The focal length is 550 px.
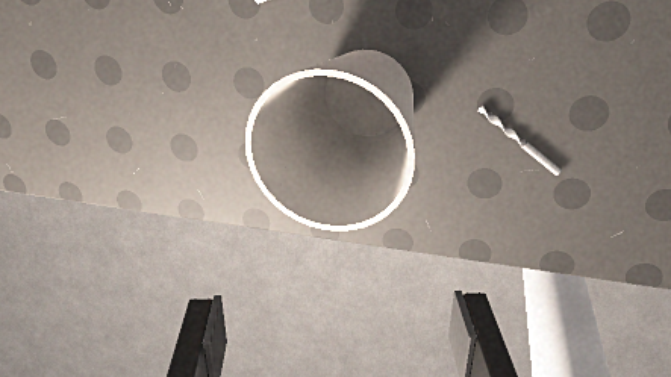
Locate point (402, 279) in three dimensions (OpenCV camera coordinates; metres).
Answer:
(0.154, 0.208, 1.285)

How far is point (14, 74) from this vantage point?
40.1 cm

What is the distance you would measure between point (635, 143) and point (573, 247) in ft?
0.253

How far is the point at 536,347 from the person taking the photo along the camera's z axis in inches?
28.16

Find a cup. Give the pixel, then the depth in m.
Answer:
(335, 141), 0.337 m

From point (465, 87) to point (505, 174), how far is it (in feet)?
0.202

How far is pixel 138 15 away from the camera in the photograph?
1.166ft

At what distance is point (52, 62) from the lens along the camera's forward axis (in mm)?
388

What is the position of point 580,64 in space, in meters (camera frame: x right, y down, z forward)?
(0.136, -0.069, 0.302)

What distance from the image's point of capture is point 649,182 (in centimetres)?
32.2

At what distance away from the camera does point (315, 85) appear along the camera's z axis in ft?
1.054

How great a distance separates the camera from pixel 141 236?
4.682 feet

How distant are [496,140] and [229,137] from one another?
0.177 meters

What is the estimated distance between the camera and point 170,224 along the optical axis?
1.385m
